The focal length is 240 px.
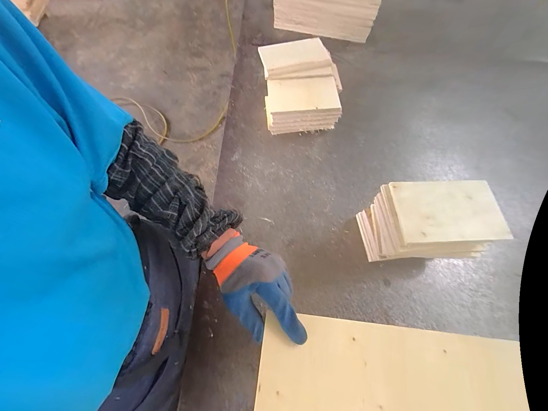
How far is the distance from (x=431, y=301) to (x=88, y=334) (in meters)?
0.61

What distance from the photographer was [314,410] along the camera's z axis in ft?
0.96

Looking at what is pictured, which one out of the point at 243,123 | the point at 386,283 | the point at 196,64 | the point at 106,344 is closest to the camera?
the point at 106,344

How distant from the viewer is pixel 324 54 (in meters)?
0.68

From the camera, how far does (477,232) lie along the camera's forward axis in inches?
16.12

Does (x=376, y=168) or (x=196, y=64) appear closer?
(x=376, y=168)

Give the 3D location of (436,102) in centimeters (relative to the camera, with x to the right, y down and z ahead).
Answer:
(53.9, -34.2, 79.9)

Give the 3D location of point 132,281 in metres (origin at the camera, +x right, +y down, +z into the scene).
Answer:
(-0.176, 0.095, 0.299)

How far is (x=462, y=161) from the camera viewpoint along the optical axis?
68.2 centimetres

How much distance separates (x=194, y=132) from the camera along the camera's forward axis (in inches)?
71.87

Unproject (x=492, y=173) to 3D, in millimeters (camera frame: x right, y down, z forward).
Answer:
(621, -92, 682)

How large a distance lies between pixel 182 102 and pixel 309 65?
148.0cm

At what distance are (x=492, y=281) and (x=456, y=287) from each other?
0.320 ft

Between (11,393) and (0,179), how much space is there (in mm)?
166

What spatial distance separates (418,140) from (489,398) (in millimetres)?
608

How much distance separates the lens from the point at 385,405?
297 millimetres

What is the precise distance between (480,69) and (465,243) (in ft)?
2.81

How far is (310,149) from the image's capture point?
684 mm

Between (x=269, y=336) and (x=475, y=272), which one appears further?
(x=475, y=272)

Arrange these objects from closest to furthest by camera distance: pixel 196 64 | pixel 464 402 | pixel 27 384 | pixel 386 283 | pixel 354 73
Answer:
pixel 27 384 → pixel 464 402 → pixel 386 283 → pixel 354 73 → pixel 196 64

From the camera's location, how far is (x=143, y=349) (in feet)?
1.04

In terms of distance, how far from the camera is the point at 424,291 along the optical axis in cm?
54.0

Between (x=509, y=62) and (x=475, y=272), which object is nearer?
(x=475, y=272)
